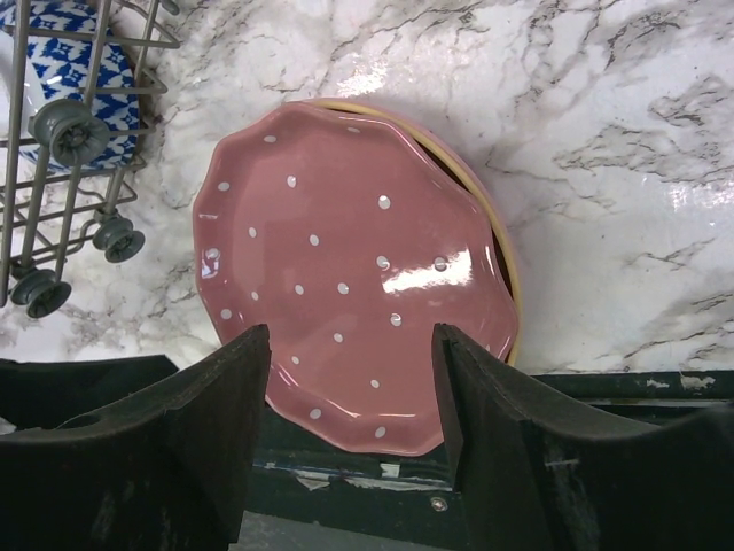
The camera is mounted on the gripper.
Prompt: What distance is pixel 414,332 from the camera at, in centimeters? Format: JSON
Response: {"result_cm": 23.7}

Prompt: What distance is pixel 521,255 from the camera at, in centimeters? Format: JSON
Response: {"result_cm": 23.2}

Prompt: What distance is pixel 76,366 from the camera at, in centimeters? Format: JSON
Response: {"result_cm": 25.6}

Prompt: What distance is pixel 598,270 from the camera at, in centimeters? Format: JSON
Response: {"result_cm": 21.9}

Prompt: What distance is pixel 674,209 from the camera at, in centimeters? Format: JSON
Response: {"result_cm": 19.5}

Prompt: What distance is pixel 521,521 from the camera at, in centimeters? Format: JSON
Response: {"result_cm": 6.7}

